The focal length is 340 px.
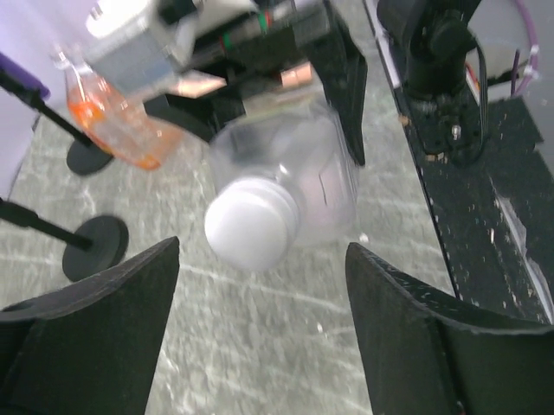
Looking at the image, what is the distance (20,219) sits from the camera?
394 millimetres

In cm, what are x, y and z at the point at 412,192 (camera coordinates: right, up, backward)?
(15.2, 1.9, -37.6)

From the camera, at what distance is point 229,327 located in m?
0.380

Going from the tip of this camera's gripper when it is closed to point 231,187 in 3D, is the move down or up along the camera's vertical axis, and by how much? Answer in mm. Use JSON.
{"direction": "up", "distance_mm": 28}

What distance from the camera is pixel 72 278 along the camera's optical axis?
0.475 m

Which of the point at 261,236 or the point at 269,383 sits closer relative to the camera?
the point at 261,236

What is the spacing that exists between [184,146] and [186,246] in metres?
0.173

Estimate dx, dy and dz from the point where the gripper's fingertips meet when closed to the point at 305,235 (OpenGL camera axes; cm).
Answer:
(2.1, 0.4, -3.0)

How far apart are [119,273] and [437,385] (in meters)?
0.088

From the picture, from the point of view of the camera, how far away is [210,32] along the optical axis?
0.604 ft

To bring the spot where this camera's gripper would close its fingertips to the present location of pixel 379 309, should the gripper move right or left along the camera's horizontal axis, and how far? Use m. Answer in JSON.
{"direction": "right", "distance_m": 0.037}

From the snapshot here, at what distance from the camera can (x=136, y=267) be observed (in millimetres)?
109

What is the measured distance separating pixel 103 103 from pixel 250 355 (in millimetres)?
326

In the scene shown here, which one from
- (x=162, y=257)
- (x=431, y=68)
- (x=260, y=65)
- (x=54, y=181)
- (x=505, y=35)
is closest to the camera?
(x=162, y=257)

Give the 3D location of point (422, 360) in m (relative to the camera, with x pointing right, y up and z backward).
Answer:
(0.031, -0.032, -0.071)

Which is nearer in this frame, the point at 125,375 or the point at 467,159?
the point at 125,375

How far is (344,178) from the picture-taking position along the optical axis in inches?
7.26

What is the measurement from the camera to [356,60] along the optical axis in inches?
8.93

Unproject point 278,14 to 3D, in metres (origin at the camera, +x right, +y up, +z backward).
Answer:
(0.001, 0.100, -0.172)

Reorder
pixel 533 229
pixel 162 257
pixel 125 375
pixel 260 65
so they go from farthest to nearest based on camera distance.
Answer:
pixel 533 229, pixel 260 65, pixel 162 257, pixel 125 375

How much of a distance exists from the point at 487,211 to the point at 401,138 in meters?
0.129

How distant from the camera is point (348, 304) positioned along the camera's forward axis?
347 mm

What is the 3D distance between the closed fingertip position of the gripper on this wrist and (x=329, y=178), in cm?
5.3

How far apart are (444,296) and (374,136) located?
362 millimetres

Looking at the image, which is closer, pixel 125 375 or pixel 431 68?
pixel 125 375

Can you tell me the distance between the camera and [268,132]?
0.179 m

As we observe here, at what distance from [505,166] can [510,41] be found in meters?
0.181
